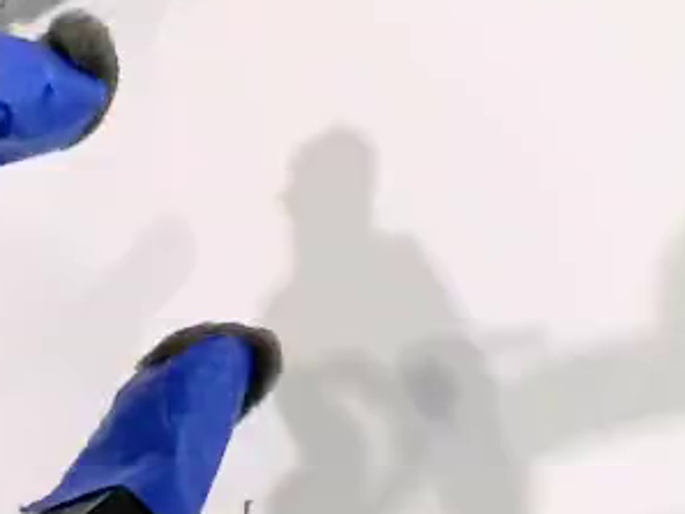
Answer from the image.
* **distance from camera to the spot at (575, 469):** 19.9 cm
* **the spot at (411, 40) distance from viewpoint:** 19.5 cm
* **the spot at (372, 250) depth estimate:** 20.4 cm
